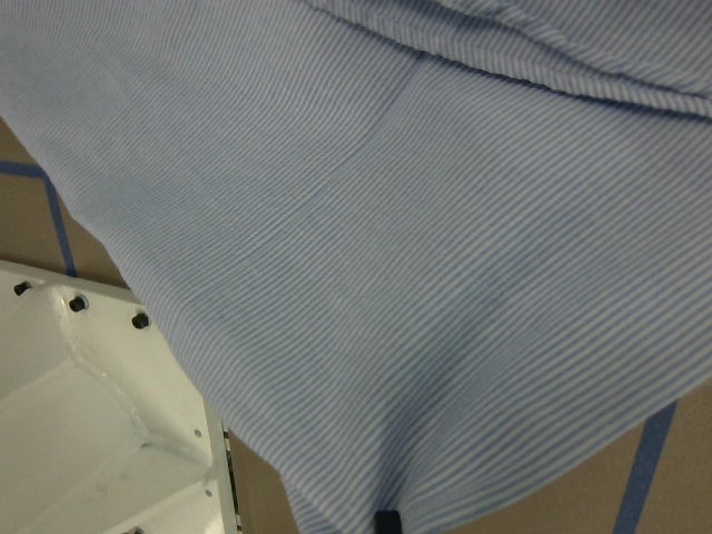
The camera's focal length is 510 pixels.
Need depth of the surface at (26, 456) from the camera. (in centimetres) 34.8 centimetres.
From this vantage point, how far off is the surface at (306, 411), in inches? 7.4 inches.
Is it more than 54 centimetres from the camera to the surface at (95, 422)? No.
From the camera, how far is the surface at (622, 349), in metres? 0.174 metres.
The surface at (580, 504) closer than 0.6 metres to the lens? Yes.
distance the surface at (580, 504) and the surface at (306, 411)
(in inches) 7.1 inches.
